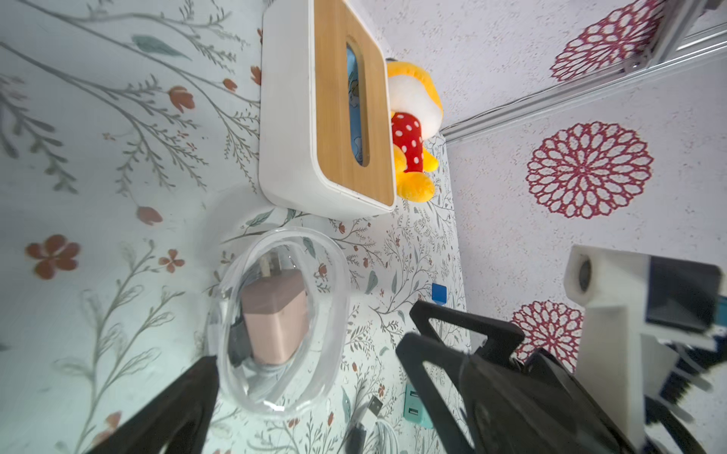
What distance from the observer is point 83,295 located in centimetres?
11.3

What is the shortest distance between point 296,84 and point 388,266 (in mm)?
224

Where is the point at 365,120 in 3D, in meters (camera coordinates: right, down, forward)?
(0.018, -0.090, 0.235)

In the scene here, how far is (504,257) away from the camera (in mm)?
661

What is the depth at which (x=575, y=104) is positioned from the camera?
0.588m

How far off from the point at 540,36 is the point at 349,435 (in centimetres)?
66.0

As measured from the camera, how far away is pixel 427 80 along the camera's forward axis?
1.127ft

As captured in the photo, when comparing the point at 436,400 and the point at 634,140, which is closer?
the point at 436,400

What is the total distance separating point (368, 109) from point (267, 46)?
0.097 metres

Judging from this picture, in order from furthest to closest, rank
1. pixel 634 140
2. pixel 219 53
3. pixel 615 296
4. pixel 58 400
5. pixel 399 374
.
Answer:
pixel 634 140 > pixel 399 374 > pixel 219 53 > pixel 615 296 > pixel 58 400

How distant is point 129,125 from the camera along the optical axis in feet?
0.443

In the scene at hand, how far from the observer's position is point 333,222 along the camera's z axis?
25.4 centimetres

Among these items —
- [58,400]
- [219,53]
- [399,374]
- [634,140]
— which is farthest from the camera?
[634,140]

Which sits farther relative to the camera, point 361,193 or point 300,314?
point 361,193

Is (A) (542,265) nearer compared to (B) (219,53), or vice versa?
(B) (219,53)

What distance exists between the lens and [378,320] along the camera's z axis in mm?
292

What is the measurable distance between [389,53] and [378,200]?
0.370m

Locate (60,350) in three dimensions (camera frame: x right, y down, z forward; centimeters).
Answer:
(-11.9, 4.9, 10.6)

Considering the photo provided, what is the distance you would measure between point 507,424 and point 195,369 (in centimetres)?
9.6

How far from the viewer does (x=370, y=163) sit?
22.3 centimetres

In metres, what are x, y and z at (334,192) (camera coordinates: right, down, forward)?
(-0.008, -0.021, 0.174)

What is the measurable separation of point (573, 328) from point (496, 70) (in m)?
0.556

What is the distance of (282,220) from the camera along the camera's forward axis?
0.204m
